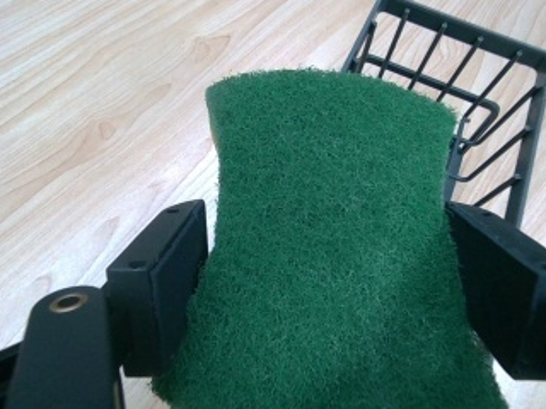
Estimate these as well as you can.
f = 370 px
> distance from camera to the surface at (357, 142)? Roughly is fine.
8 cm
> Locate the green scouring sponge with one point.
(328, 247)
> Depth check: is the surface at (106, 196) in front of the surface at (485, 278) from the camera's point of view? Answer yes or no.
no
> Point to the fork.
This image doesn't seem to have a fork in it.
